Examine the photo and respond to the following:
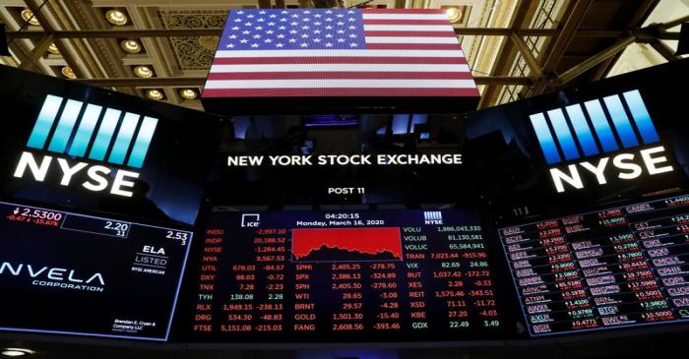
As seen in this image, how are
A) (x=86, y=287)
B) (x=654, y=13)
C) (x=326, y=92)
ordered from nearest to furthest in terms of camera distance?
1. (x=86, y=287)
2. (x=326, y=92)
3. (x=654, y=13)

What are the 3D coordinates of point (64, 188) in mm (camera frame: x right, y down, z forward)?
(-2301, 73, 3500)

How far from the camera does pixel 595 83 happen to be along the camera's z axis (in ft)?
13.3

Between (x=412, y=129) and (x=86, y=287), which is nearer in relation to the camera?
(x=86, y=287)

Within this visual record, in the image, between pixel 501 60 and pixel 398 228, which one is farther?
pixel 501 60

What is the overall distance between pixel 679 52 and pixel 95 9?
925cm

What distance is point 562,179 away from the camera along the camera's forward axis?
3.77m

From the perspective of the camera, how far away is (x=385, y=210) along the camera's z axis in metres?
3.78

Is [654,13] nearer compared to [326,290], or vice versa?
[326,290]

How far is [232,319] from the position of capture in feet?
10.2

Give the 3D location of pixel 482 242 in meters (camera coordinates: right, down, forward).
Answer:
(1.16, 0.53, 3.56)

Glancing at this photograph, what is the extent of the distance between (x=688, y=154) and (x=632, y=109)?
598mm

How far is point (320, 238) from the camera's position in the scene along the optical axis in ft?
11.6

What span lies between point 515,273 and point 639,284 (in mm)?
837

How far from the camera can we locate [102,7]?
806cm

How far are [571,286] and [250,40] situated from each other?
3918 millimetres

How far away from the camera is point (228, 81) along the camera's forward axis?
422 cm

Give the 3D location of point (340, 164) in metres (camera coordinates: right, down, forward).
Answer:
(-0.04, -0.14, 4.09)

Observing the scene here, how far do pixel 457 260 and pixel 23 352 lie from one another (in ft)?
10.6

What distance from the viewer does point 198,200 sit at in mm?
3803

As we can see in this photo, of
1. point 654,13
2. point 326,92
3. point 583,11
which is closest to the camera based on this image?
point 326,92

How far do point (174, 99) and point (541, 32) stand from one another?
8.26 meters

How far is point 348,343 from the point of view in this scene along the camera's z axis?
3000 millimetres
